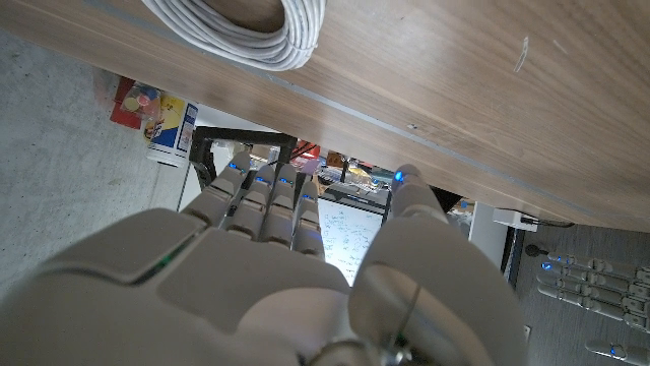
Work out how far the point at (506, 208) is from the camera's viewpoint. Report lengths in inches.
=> 31.8 in.
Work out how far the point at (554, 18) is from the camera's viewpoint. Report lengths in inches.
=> 5.6 in.
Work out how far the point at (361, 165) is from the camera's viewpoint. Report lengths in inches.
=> 35.8 in.
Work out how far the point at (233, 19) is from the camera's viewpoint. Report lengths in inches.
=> 8.4 in.
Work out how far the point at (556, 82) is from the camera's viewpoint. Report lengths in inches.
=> 7.5 in.
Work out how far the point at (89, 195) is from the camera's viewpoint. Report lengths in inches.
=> 29.1 in.
